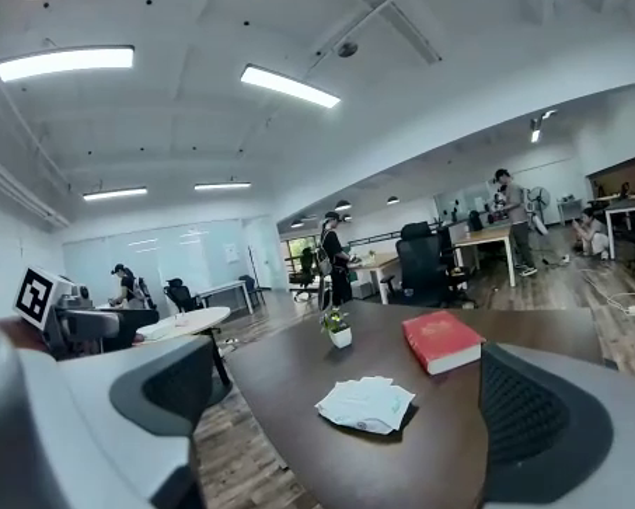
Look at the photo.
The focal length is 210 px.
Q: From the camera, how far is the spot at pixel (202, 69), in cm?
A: I'd say 210.0cm.
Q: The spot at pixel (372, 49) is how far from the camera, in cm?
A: It's about 207.9cm away.
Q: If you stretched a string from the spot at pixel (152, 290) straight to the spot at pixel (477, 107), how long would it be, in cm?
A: That's roughly 707.5cm.
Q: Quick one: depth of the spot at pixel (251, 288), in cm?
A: The spot at pixel (251, 288) sits about 529.1cm away.
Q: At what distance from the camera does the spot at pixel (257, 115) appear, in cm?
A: 349.8cm or so.
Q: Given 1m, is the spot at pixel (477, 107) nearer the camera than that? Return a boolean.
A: False
